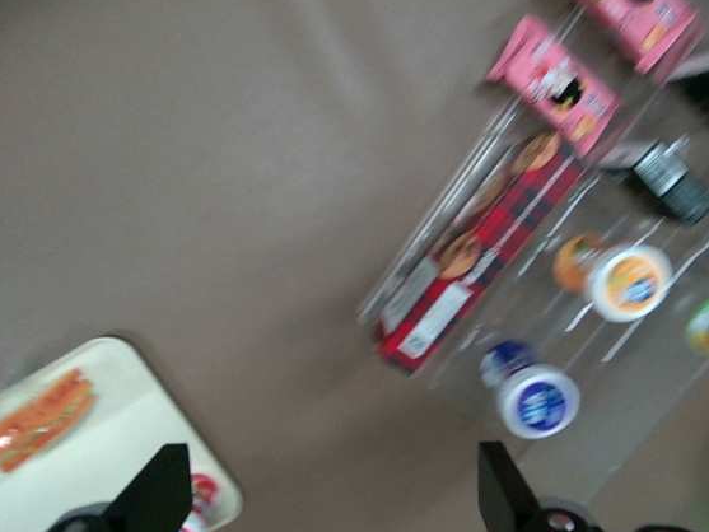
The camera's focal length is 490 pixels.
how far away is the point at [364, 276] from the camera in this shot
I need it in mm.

529mm.

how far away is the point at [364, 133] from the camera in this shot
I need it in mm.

499mm.

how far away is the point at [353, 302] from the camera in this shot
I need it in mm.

535mm.

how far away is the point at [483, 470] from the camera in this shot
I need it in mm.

128mm.

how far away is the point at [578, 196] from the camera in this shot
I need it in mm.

490mm.

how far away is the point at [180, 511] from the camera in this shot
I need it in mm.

134mm.

